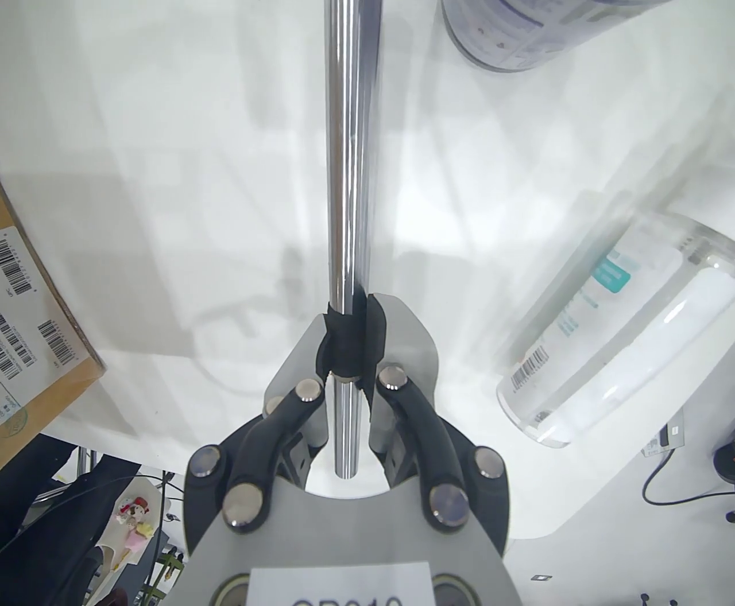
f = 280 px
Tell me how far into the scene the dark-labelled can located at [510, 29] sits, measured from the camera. 5.8 centimeters
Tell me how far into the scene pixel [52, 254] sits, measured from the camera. 16.7 centimeters
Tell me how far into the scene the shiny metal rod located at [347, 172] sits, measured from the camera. 8.7 centimeters
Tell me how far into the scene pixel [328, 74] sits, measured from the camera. 7.6 centimeters
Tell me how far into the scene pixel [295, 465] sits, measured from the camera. 7.5 centimeters
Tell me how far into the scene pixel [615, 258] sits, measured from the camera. 9.5 centimeters
